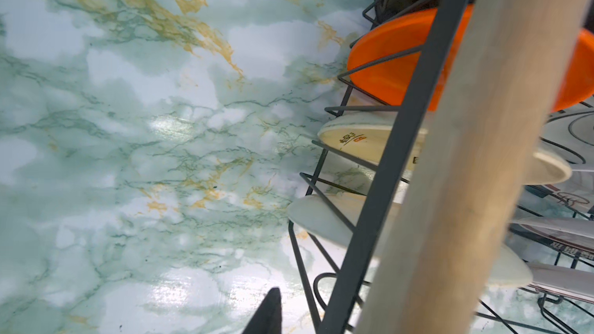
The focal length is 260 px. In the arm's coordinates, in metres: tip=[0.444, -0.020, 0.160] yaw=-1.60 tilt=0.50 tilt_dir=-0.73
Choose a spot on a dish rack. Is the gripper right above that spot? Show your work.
Dish rack: pixel (330, 326)
Spot straight below the gripper: (270, 197)
Gap right in the image ~ -0.002 m
Gap up in the image ~ -0.002 m
Image right, in the arm's axes = (cos(yaw), sin(yaw)) = (cos(-1.60), sin(-1.60)) = (-0.029, -1.000)
Image up, in the arm's axes = (-sin(yaw), cos(yaw)) = (1.000, -0.029)
Move = gap right * image right + gap up * image up = -0.002 * (-0.029, -1.000) + (-0.002) * (1.000, -0.029) = (-0.002, 0.002) m
New position = tip + move = (0.444, -0.020) + (-0.002, 0.002) = (0.442, -0.018) m
Length of the move = sqrt((-0.002)**2 + 0.002**2) = 0.003 m
Lined up (within 0.02 m)? 0.003 < 0.02, so yes
